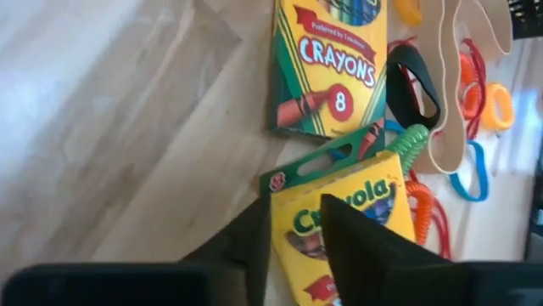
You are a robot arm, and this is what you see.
In camera coordinates, the spot at pixel (340, 265) has a depth of 3.4 in.
In camera coordinates, the crayon box at (380, 210) has a depth of 5.2 in.
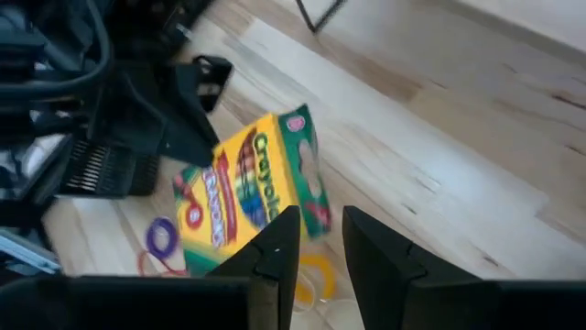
In camera coordinates, the box at (248, 187) has a depth of 6.3 in.
In camera coordinates, the spot at pixel (309, 192) has a depth of 5.7 in.
